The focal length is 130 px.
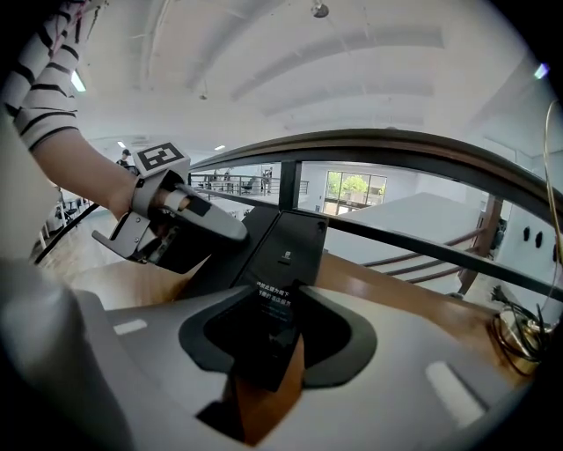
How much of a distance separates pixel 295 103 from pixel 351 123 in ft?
6.814

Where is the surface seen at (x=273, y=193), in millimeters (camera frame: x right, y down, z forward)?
(-273, -1265, 5594)

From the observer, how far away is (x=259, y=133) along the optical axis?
15.397 feet

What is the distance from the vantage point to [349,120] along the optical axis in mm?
3578

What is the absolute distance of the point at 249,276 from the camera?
0.116 metres

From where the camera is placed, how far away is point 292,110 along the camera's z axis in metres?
3.738

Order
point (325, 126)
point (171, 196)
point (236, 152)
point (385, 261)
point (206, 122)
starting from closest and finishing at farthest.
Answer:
1. point (171, 196)
2. point (236, 152)
3. point (385, 261)
4. point (206, 122)
5. point (325, 126)

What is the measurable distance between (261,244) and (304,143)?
33.0 centimetres

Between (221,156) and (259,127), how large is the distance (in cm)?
514.2

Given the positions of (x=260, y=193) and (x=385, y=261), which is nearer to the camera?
(x=385, y=261)

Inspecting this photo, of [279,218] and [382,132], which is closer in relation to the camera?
[279,218]

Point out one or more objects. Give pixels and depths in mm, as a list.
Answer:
- telephone (286, 247): 130 mm

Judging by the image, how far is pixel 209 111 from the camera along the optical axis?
3.150m

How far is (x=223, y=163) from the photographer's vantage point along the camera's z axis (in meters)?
0.663

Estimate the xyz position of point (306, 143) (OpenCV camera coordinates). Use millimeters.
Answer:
(75, -222, 334)

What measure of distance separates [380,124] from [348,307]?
18.658 ft

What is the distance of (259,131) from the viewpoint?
4.631m

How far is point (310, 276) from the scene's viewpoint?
11.1 centimetres
